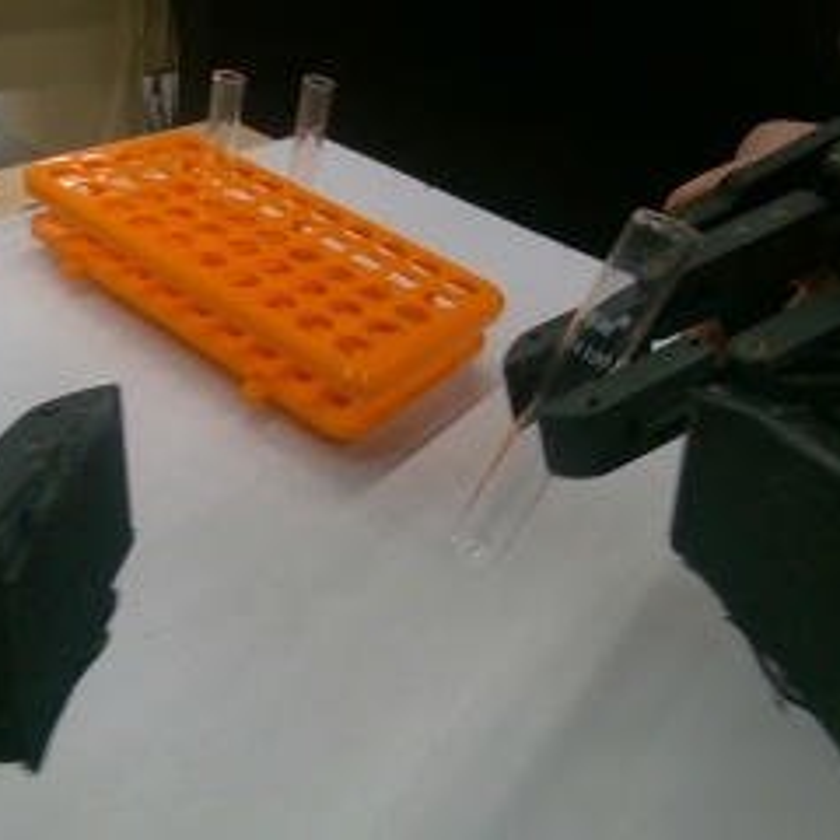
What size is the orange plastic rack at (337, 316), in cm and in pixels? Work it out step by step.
Physical size: about 24.8 cm
Opposite edges: (28, 169), (444, 377)
Apparent size = sqrt((444 - 28)^2 + (377 - 169)^2) = 465 px
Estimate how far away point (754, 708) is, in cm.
27.1
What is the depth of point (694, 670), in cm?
28.0
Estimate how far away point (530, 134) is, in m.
1.133
